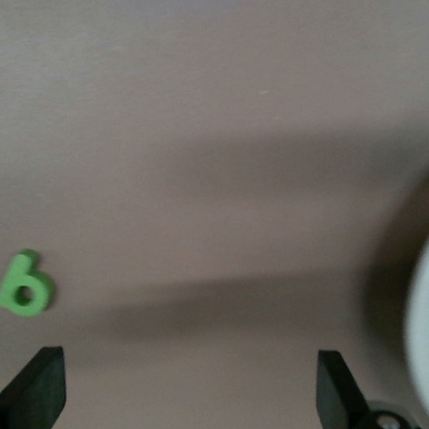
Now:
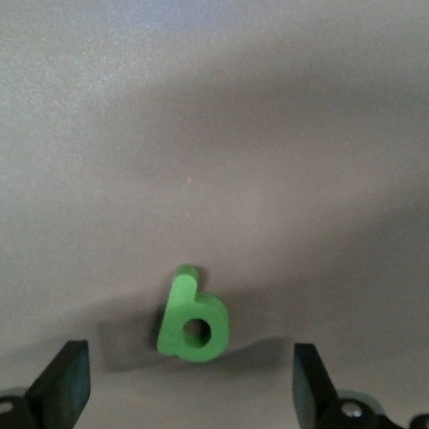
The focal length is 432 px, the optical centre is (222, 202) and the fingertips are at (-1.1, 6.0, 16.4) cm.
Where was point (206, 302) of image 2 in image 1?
[35, 276]
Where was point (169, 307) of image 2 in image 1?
[6, 274]
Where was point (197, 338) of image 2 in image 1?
[24, 299]
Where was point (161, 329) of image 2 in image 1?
[0, 288]
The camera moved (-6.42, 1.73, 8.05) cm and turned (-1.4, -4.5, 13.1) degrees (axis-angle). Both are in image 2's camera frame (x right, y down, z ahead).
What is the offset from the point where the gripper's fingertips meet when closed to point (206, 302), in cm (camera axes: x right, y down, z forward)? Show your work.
In image 1: (35, 276)
Lens distortion: small
With the camera's turn undone = (35, 276) rotated by (1.4, 4.5, -13.1) degrees = (94, 299)
Shift in x = 94 - 206 = -112 px
Pixels from centre = 94 - 222 = -128 px
Depth = (focal length × move right - pixels from centre × move ahead) / shift = (432 × (-6.42) - (-128) × 8.05) / (-112) = (-2773.44 - (-1030.4)) / (-112) = -1743.04 / (-112) = 15.6 cm
Right of the camera = (x - centre x) × depth / focal length = (206 - 222) × 15.6 / 432 = -0.6 cm
Down from the camera = (y - centre y) × depth / focal length = (302 - 202) × 15.6 / 432 = 3.6 cm
Offset = (right, down, depth) - fingertips = (-0.6, 3.6, 15.6) - (-1.1, 6.0, 16.4) = (0.5, -2.4, -0.8) cm
Would closing now pinch that exact spot? no
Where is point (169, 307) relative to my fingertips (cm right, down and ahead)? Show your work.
In image 1: (6, 274)
Lens distortion: small
With the camera's turn undone = (6, 274) rotated by (1.4, 4.5, -13.1) degrees = (67, 303)
Shift in x = 67 - 169 = -102 px
Pixels from centre = 67 - 222 = -155 px
Depth = (focal length × move right - pixels from centre × move ahead) / shift = (432 × (-6.42) - (-155) × 8.05) / (-102) = (-2773.44 - (-1247.75)) / (-102) = -1525.69 / (-102) = 15.0 cm
Right of the camera = (x - centre x) × depth / focal length = (169 - 222) × 15.0 / 432 = -1.8 cm
Down from the camera = (y - centre y) × depth / focal length = (307 - 202) × 15.0 / 432 = 3.6 cm
Offset = (right, down, depth) - fingertips = (-1.8, 3.6, 15.0) - (-1.1, 6.0, 16.4) = (-0.7, -2.4, -1.4) cm
Would closing now pinch that exact spot? no
